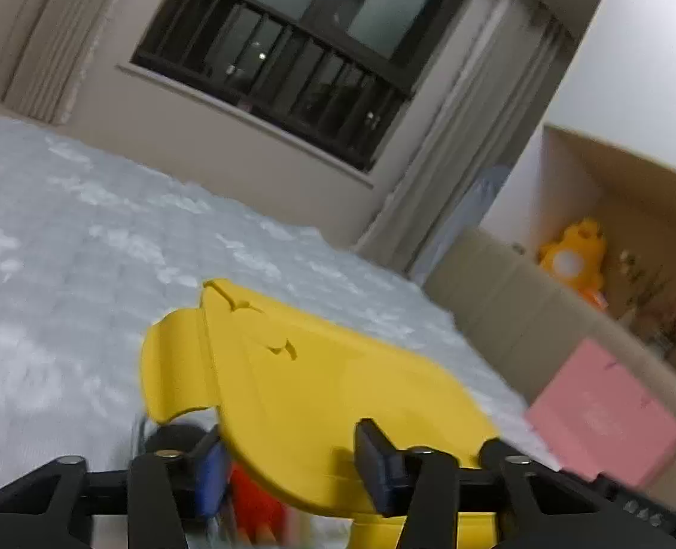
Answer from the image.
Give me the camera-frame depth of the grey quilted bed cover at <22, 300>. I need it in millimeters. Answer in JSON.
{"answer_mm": 411}
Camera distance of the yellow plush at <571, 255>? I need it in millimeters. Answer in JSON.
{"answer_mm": 1705}
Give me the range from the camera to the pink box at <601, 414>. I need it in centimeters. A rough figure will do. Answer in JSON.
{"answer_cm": 83}
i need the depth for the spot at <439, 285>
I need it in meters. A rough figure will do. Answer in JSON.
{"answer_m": 1.65}
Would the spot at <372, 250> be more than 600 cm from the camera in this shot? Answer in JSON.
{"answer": false}
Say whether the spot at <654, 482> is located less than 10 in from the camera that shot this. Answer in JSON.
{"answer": false}
